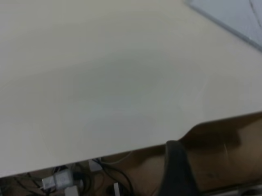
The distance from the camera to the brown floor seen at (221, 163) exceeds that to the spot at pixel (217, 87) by eighty-six centimetres.
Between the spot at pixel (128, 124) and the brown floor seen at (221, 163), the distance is one hundred four centimetres.
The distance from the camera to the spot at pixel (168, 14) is fifty-two centimetres.
